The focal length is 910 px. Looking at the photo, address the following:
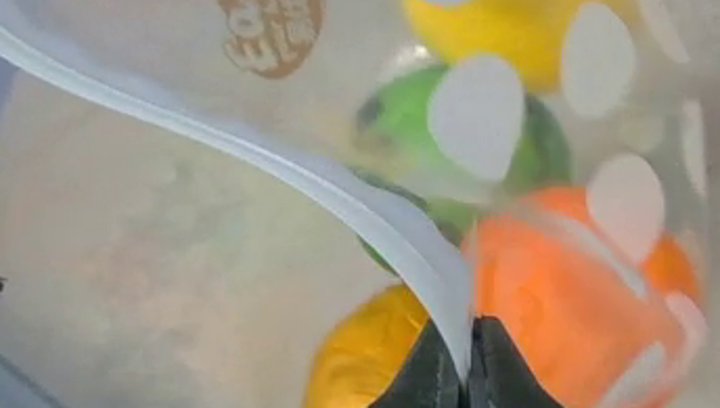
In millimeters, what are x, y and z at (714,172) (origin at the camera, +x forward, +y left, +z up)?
(380, -155, 14)

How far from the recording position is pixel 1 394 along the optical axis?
0.621m

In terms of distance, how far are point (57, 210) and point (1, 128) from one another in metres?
0.088

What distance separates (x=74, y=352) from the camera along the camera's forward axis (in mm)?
592

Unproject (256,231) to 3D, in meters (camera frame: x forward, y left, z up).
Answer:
(0.520, 0.056, -0.015)

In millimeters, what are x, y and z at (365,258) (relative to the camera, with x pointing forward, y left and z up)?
(476, -4, -28)

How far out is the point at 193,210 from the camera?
0.548 m

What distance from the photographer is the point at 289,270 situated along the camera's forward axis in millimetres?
504

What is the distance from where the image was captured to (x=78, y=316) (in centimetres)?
59.4

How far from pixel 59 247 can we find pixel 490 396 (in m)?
0.547

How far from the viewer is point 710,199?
0.379 meters

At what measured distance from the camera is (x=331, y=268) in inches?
19.21

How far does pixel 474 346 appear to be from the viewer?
12.5 cm

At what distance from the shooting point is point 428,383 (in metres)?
0.110
